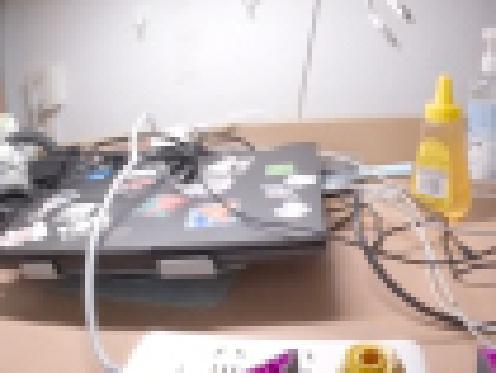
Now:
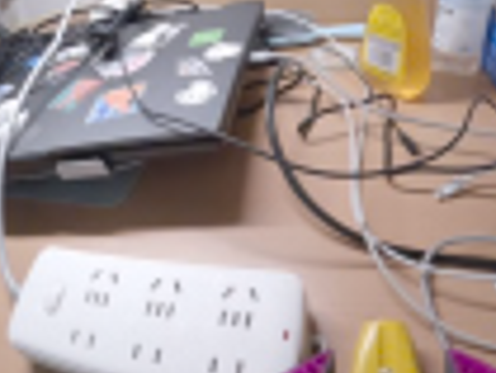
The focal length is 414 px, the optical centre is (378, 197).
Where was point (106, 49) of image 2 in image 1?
[186, 171]
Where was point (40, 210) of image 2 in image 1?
[122, 308]
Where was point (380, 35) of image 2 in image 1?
[429, 166]
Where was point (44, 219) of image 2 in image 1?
[130, 316]
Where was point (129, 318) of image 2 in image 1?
out of view
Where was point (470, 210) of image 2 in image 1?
out of view
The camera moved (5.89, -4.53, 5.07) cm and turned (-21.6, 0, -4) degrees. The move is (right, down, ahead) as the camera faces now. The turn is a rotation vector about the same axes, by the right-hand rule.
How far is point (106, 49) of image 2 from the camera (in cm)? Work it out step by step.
Same point in image 1: (186, 171)
Lens distortion: too large to triangulate
Depth by eye: about 29.0 cm
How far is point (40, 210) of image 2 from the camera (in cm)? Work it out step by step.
Same point in image 1: (122, 308)
Lens distortion: too large to triangulate
Depth by eye: about 25.2 cm
